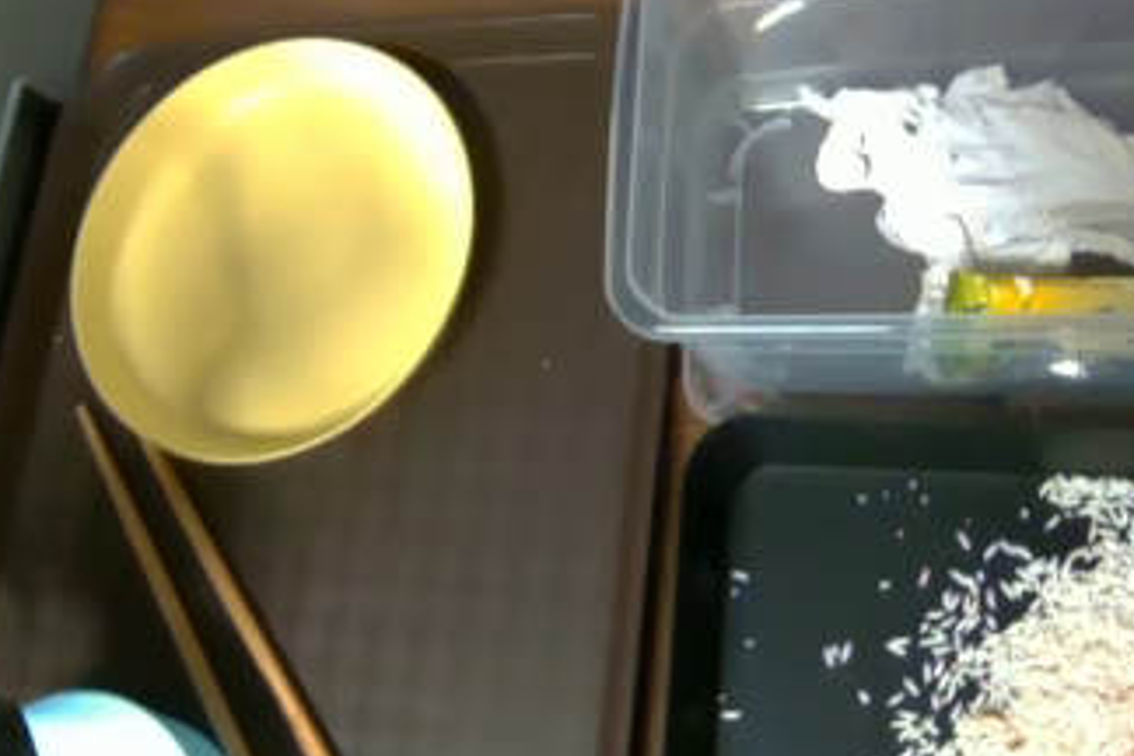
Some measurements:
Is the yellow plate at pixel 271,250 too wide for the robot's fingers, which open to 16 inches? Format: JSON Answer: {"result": false}
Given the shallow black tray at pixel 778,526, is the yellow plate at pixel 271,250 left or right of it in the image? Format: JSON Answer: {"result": "left"}
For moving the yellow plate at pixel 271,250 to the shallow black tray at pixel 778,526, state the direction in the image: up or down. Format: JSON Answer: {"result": "down"}
